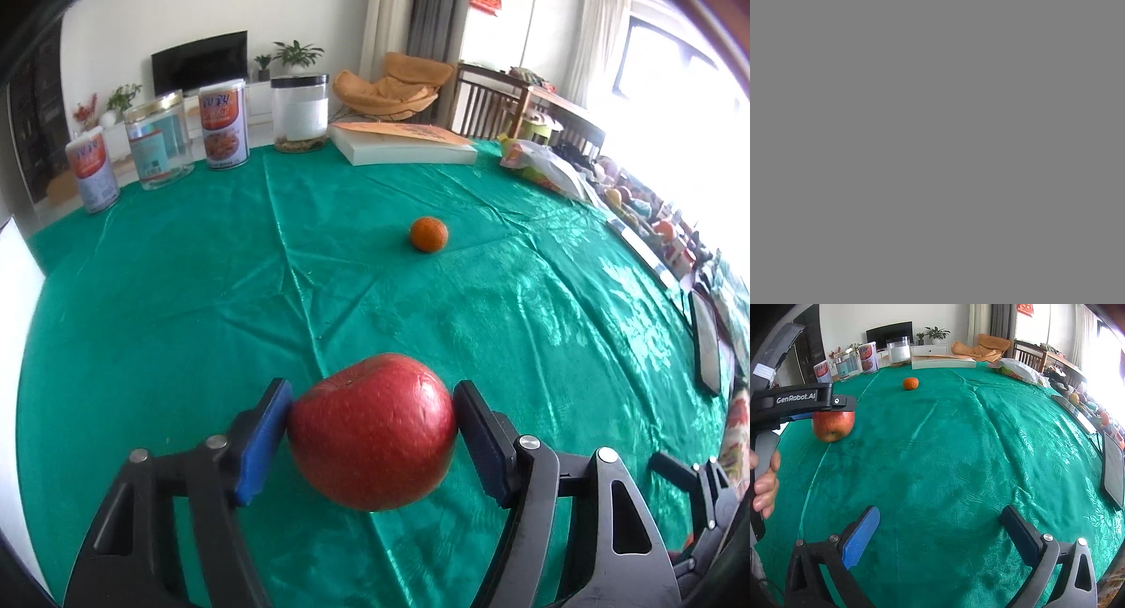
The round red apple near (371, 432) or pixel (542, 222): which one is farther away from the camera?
Pixel (542, 222)
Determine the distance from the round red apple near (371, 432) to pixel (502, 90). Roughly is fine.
About 94 inches
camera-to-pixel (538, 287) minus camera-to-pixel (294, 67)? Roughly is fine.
About -61 inches
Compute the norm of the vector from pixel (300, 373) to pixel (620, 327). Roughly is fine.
About 12 inches
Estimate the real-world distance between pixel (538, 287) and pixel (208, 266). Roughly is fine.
About 11 inches
